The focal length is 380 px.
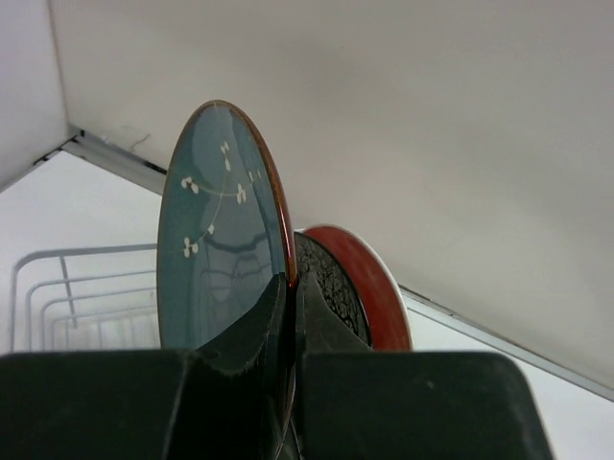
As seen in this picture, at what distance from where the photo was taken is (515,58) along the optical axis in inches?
14.50

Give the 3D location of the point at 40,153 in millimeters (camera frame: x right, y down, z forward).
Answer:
(-388, -115, 543)

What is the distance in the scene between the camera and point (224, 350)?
0.251 ft

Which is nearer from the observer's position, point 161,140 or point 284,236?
point 284,236

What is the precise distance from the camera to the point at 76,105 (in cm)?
54.5

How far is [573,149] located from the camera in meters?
0.410

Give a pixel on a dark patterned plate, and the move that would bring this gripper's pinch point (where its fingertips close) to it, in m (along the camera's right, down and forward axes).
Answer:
(336, 283), offset (0.026, 0.020, 0.145)

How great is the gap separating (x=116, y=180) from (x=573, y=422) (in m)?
0.760

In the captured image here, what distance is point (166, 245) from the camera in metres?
0.277

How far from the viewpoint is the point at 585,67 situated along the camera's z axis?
35.8 centimetres

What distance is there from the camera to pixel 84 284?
429mm

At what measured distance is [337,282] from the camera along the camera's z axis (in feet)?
0.962

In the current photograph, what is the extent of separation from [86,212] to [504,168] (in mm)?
526

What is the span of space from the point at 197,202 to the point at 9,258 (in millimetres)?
319

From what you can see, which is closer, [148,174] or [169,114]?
[169,114]

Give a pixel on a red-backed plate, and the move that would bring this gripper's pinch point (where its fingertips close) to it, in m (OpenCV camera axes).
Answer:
(374,297), offset (0.055, 0.030, 0.138)

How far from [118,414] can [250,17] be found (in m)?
0.452

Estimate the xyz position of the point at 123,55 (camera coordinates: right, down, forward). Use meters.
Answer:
(-0.234, -0.224, 0.473)

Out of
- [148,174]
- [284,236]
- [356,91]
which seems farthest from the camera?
[148,174]
